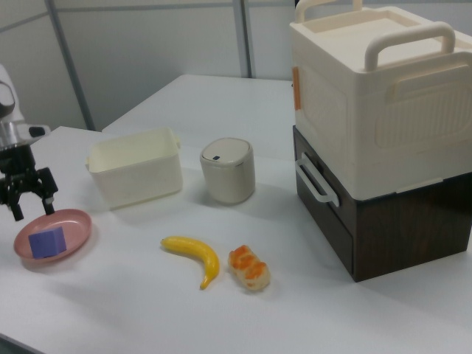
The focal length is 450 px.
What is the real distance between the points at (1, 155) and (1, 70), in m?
0.18
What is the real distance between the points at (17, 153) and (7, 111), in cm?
9.8
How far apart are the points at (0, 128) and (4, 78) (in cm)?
11.0
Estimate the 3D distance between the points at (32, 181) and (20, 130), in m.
0.12
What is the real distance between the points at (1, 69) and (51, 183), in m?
0.27
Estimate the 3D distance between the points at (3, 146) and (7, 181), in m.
0.09
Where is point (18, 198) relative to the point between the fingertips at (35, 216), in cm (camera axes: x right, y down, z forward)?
-4.5, -4.0, 1.2
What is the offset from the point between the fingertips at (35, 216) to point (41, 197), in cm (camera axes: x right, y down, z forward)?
3.0, -4.6, -3.4
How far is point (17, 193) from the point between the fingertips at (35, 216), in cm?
6.7
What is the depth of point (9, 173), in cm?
101.0
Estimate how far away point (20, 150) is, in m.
0.98
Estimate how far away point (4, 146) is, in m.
0.98
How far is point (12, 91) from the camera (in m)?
0.98
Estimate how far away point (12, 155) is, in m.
0.97
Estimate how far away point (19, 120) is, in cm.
98.5
